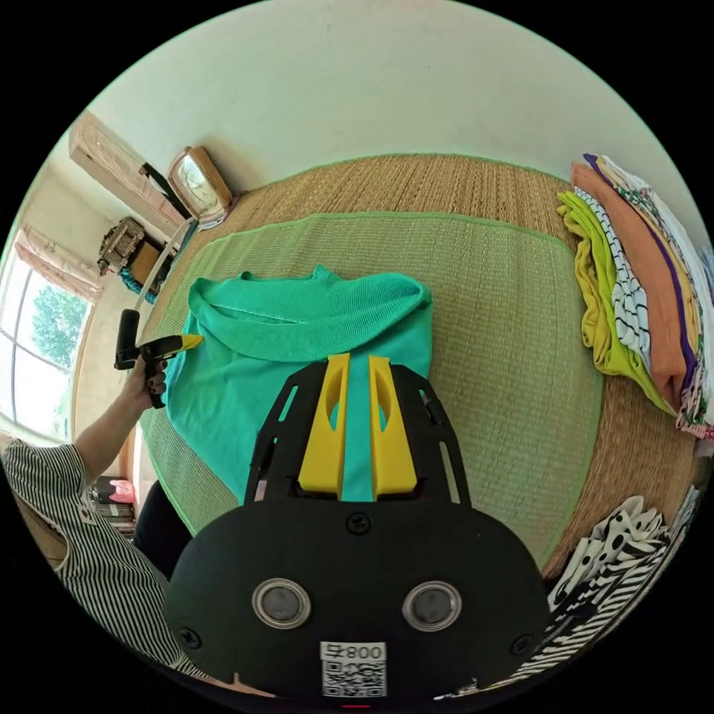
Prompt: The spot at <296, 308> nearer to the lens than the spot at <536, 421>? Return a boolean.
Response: False

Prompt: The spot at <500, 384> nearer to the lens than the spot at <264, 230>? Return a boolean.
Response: True

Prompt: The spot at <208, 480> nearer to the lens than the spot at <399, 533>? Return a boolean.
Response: False

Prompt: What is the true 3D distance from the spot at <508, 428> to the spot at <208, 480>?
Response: 476 millimetres.

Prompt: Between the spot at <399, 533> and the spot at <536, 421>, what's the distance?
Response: 219 millimetres.

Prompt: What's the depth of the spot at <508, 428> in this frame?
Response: 180 millimetres.

